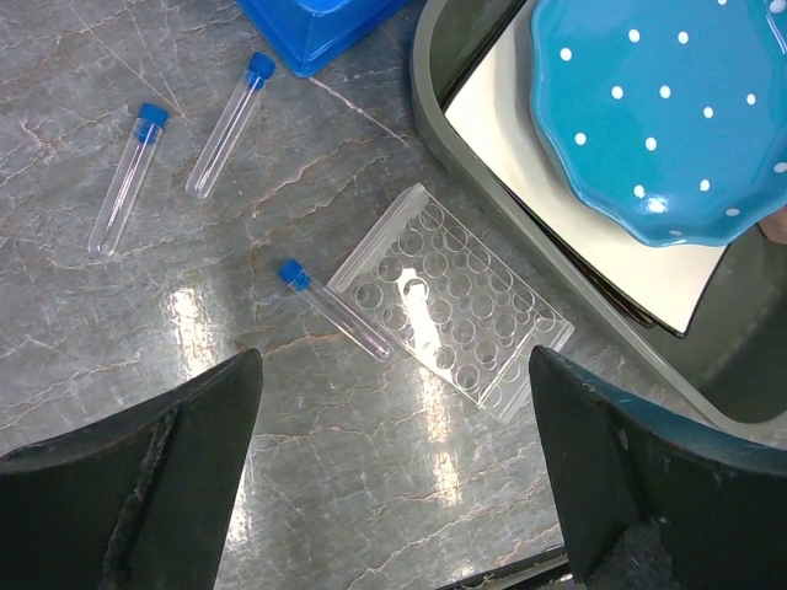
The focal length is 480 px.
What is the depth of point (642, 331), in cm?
34.8
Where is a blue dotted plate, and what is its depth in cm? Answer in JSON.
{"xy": [659, 103], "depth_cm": 28.7}
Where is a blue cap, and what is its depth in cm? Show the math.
Pixel: (293, 275)
Edge pixels: (284, 264), (307, 287)
Apparent size = sqrt((307 - 284)**2 + (287 - 264)**2) = 33 px
Real size ~ 1.8 cm
Depth = focal length * real size / apparent size = 480 * 1.8 / 33 = 26.2 cm
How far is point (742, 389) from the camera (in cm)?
34.2
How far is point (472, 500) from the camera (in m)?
0.323
